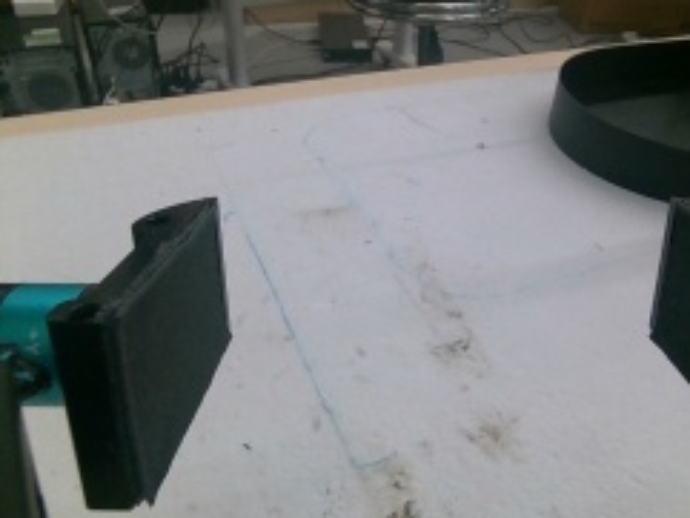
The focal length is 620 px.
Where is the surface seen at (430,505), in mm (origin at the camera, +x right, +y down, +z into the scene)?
(25, 71, 181)

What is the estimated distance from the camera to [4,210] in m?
0.305

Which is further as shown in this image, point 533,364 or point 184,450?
point 533,364

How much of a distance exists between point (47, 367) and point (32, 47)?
1449 mm

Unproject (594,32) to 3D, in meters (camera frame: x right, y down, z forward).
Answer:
(1.097, -0.995, 2.620)

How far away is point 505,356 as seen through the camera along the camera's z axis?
22.8cm

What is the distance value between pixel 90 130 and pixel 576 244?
0.281 m

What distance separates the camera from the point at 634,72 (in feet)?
1.369

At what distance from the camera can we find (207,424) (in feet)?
0.674

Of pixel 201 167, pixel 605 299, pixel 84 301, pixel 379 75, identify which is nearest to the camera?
pixel 84 301

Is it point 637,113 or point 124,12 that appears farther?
point 124,12

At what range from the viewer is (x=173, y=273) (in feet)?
0.282

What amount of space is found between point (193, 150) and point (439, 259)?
0.160 m

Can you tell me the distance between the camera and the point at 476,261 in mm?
272

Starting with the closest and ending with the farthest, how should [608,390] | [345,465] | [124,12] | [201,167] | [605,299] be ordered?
[345,465], [608,390], [605,299], [201,167], [124,12]

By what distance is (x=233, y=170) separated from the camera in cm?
33.4

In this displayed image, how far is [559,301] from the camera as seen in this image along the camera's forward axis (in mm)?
250

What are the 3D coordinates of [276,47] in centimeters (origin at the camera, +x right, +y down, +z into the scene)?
(-25.2, -78.8, 229.8)

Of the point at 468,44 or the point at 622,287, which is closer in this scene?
the point at 622,287

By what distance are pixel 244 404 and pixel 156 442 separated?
132 mm

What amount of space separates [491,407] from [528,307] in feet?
0.183

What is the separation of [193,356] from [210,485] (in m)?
0.110

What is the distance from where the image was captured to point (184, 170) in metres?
0.334
